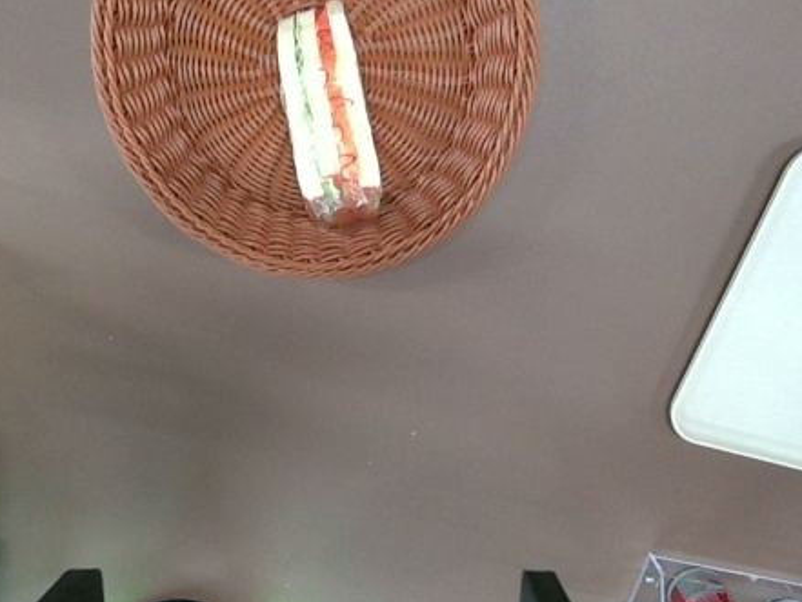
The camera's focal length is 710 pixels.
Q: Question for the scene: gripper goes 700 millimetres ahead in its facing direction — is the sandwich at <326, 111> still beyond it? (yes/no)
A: no
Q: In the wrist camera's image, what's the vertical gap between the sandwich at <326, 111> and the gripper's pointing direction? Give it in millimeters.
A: 156 millimetres up
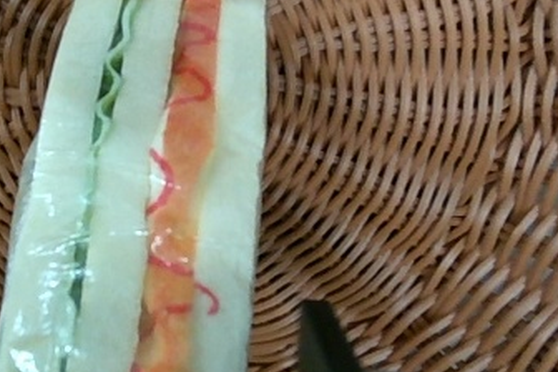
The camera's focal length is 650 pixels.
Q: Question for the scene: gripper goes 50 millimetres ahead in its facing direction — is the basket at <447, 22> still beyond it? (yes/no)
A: no
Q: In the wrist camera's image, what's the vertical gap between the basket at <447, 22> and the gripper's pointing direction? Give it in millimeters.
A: 73 millimetres up
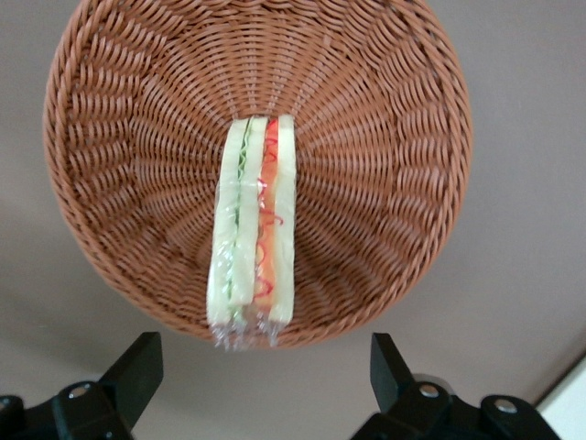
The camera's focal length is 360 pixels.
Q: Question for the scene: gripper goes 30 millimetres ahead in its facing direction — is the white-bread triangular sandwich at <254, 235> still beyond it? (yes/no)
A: yes
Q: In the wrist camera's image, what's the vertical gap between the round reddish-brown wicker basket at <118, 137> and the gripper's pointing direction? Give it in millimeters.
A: 100 millimetres up
